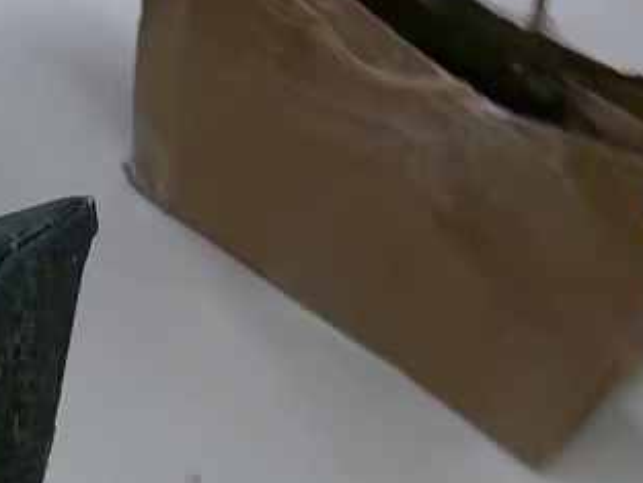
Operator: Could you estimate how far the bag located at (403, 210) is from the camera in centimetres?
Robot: around 24.6 cm
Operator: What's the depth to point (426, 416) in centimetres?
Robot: around 28.2 cm
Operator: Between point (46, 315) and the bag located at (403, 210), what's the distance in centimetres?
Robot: around 17.1 cm
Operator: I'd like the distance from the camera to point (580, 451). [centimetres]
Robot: around 28.0 cm
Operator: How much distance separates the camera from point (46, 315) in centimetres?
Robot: around 8.5 cm
